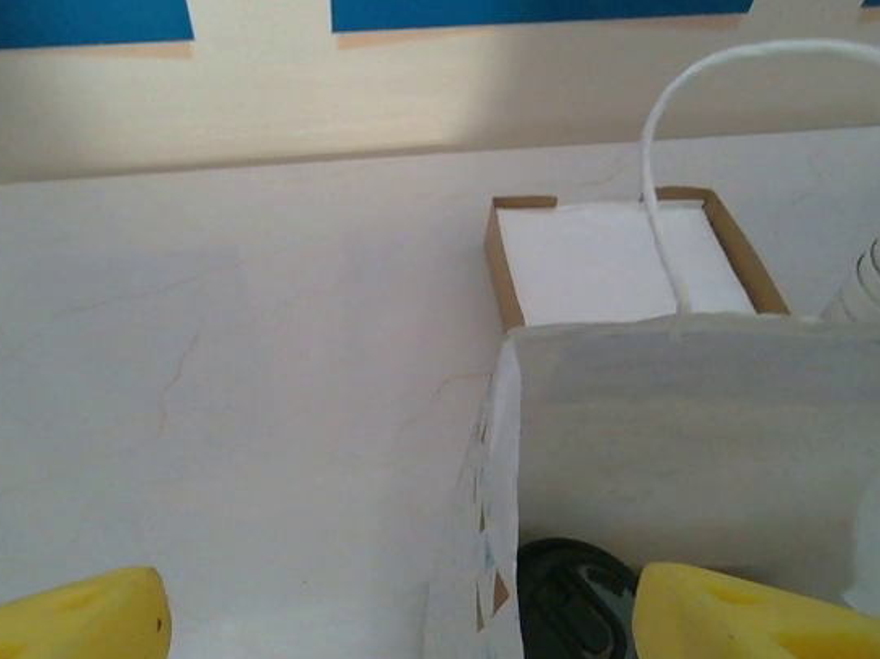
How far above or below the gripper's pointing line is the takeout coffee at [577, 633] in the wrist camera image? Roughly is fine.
Down 16 cm

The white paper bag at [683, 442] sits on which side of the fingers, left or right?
Right

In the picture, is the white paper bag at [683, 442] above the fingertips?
Yes

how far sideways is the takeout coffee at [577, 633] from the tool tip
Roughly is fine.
Right 8 cm

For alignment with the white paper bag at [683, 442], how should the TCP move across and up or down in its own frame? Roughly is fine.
Right 12 cm, down 7 cm

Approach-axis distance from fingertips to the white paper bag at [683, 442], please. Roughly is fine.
16 cm

